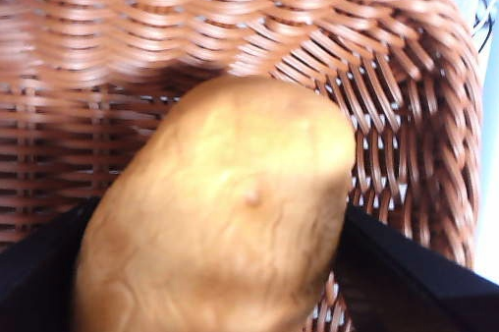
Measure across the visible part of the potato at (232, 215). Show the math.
Physical size ≈ 5.8 cm
Edge pixels: (92, 215), (344, 215)
Size in the image = 344 - 92 = 252 px
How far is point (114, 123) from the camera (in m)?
0.16
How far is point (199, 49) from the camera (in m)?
0.15
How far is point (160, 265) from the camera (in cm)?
8.8
